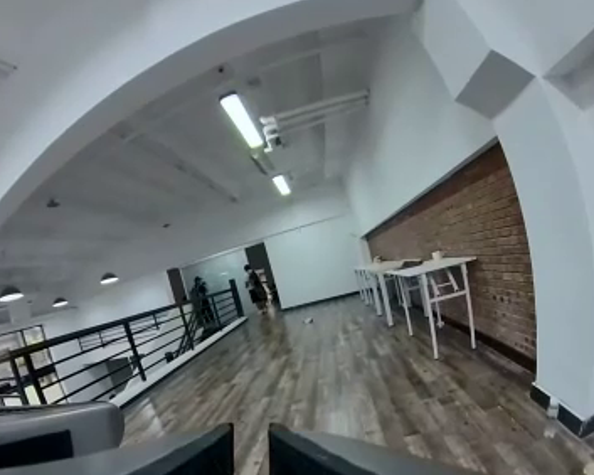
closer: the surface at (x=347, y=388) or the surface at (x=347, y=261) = the surface at (x=347, y=388)
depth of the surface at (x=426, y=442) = 0.97 m
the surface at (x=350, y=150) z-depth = 4.77 m
